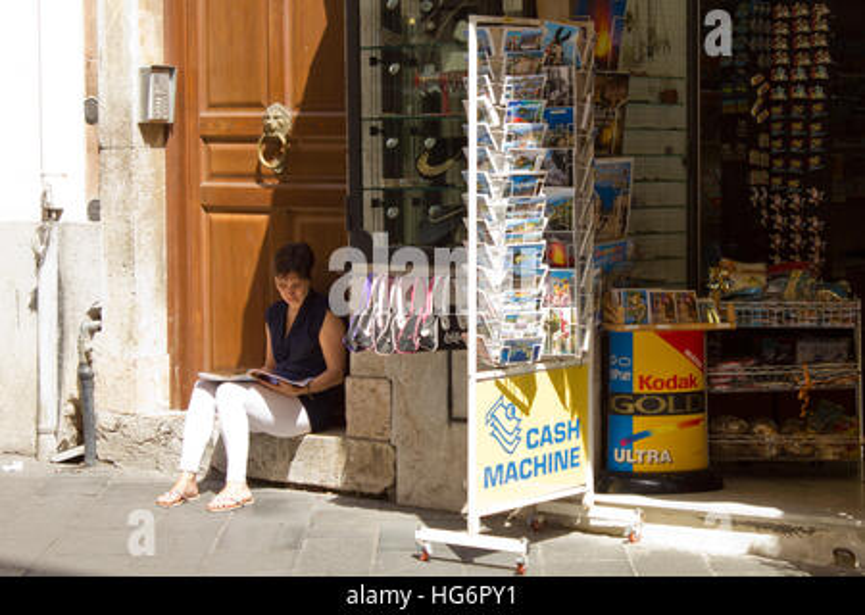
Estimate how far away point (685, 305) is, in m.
6.891
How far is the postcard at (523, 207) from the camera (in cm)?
614.5
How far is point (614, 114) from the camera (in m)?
7.055
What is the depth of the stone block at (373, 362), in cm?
736.3
